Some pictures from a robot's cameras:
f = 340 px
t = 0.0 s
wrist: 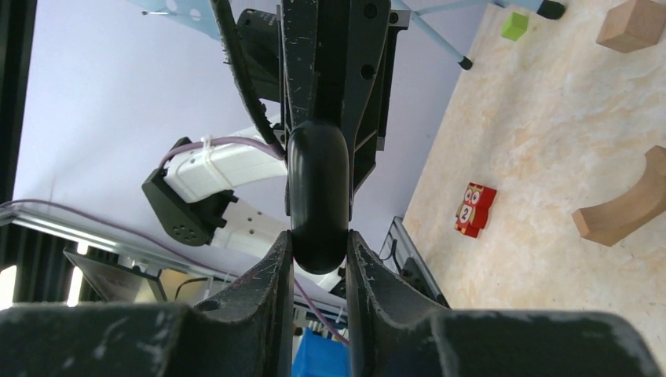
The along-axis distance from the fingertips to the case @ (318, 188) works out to 6 mm.
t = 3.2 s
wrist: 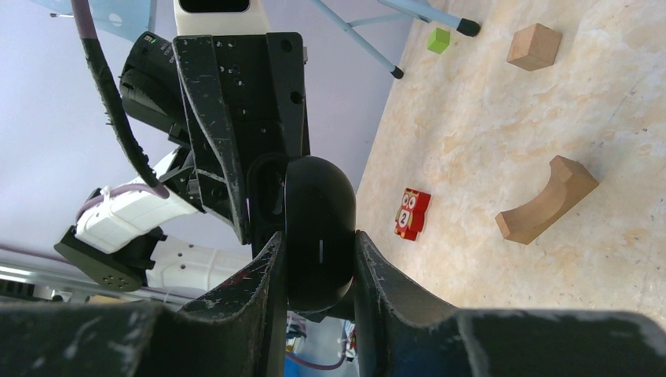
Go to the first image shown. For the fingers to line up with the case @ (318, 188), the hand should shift 2 mm to the left.
